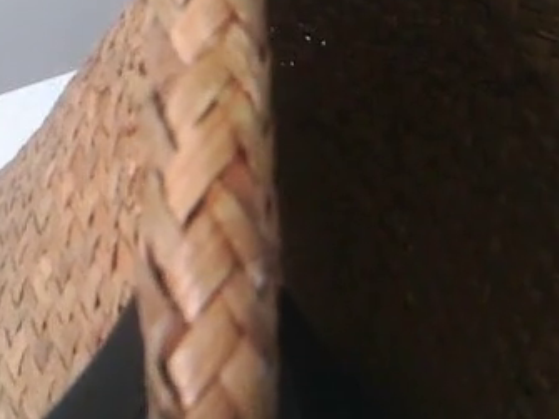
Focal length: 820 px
From the lens, pixel (311, 393) is about 3.5 inches away.
As for pixel (30, 114) and pixel (125, 369), the farther away is pixel (30, 114).
The distance separating pixel (62, 416) and pixel (167, 376) is roughly 0.5 inches.
Looking through the camera, pixel (60, 378) is about 6.0 inches away.
The distance between the camera and pixel (167, 376) comes out to 3.1 inches.
Measured from the camera, pixel (62, 416) is 3.2 inches away.
